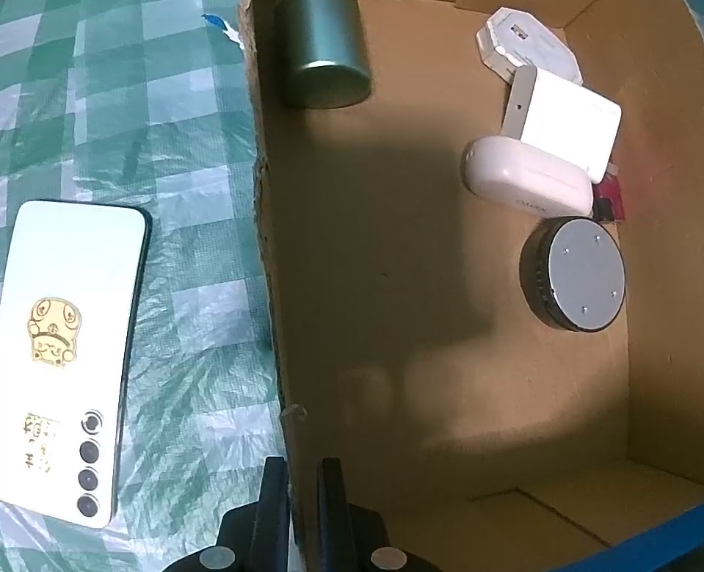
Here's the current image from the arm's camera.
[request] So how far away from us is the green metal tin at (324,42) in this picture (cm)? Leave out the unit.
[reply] 18.0
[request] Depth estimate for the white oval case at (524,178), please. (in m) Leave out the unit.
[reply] 0.200
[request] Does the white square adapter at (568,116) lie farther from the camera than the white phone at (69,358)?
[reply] Yes.
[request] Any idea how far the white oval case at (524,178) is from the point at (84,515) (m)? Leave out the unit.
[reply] 0.271
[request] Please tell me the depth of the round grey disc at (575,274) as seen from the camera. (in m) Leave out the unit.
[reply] 0.209
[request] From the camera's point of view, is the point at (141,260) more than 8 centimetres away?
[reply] Yes.
